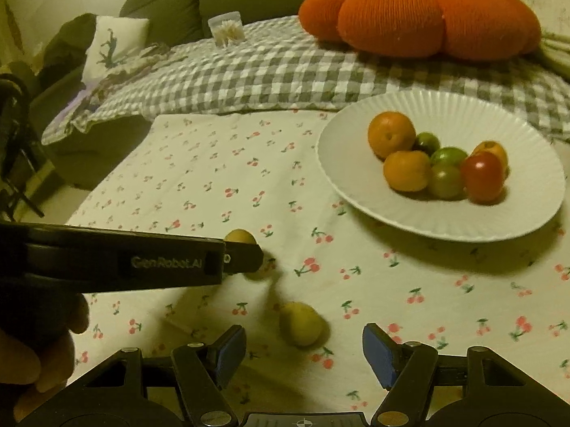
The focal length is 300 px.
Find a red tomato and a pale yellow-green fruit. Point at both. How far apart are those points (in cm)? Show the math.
Red tomato: pixel (481, 171), depth ≈ 18.2 cm
Pale yellow-green fruit: pixel (301, 322), depth ≈ 17.1 cm
Offset across the image ≈ 16.1 cm
Depth offset = 18.2 − 17.1 = 1.1 cm
Straight-line distance = √(offset across the image² + depth offset²) = √(16.1² + 1.1²) = 16.1 cm
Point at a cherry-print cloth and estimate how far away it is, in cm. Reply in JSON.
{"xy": [544, 299], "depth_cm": 15.7}
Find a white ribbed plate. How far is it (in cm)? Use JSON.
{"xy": [463, 121], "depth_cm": 25.2}
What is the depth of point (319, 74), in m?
0.334
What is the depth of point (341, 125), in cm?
25.9
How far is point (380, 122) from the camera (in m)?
0.227
